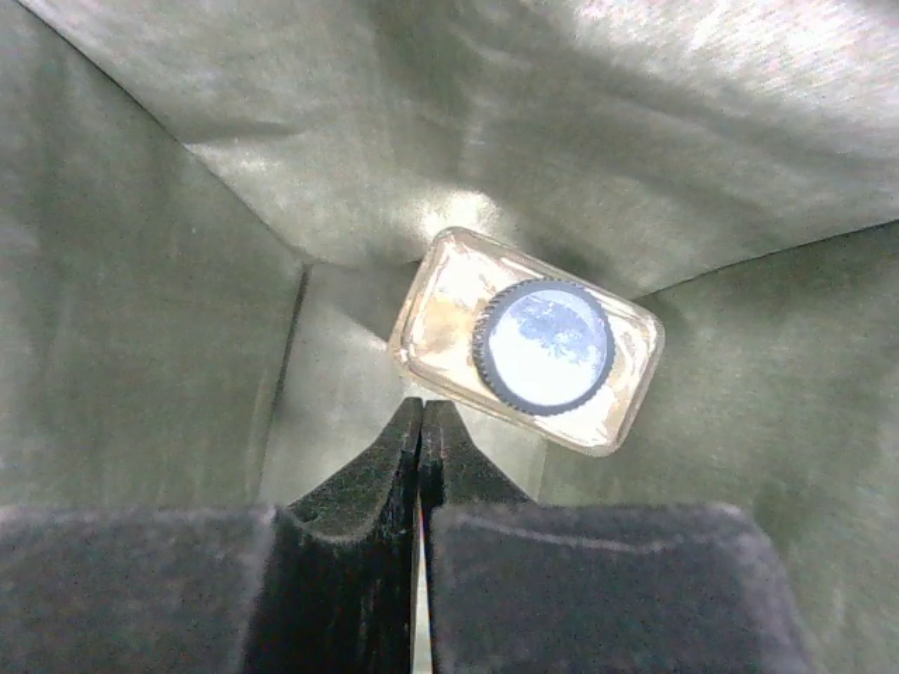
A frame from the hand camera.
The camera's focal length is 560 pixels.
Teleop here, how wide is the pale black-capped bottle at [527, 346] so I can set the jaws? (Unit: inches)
~1.4 inches

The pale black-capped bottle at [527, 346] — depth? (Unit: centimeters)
~13.6 centimeters

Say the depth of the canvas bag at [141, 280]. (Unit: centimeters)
~16.4 centimeters

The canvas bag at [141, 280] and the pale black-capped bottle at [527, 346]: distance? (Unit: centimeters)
~11.6 centimeters

